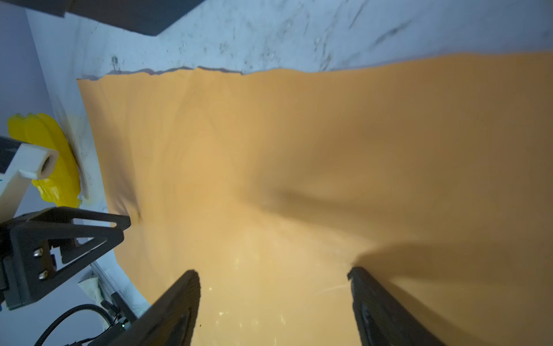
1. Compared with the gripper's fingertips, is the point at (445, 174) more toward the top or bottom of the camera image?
top
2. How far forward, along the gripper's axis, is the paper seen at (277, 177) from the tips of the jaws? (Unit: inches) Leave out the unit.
1.4
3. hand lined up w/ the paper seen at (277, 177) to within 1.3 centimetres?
nope
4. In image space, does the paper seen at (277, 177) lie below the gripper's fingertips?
nope
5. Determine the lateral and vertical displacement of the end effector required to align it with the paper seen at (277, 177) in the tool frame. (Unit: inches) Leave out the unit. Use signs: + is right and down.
[0.2, -1.3]
